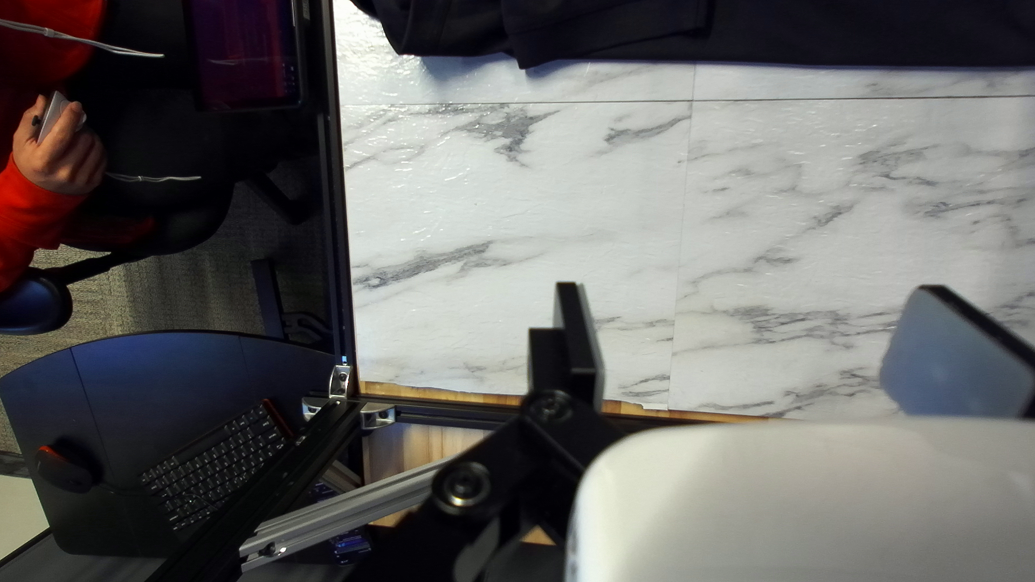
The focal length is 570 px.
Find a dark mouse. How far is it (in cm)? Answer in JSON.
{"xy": [63, 470], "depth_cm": 92.3}
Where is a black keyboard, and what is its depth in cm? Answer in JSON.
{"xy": [216, 454], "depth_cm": 85.7}
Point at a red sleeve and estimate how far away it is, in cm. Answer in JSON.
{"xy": [33, 216], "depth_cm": 73.3}
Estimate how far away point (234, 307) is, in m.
1.572
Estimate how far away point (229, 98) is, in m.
0.584
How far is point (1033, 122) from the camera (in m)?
0.427
